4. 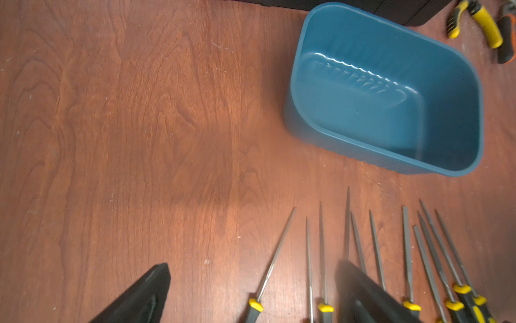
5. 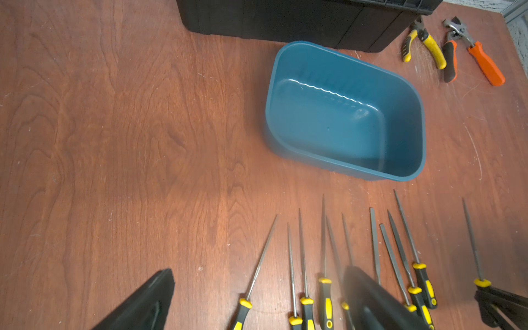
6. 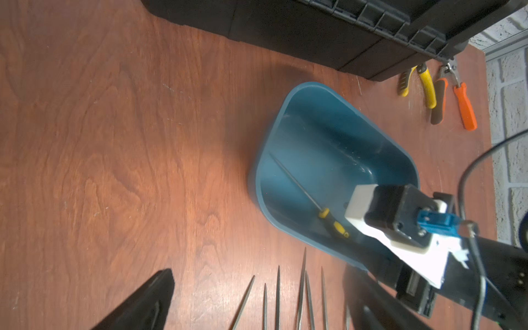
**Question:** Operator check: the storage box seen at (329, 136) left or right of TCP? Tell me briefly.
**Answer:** Right, as far as I can tell.

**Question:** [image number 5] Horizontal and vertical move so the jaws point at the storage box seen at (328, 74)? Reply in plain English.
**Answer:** 4.5 inches to the right and 3.1 inches up in the gripper frame.

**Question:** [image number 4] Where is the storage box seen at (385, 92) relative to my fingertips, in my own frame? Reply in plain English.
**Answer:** Looks like 8.1 inches to the right, 2.1 inches up and 9.5 inches forward.

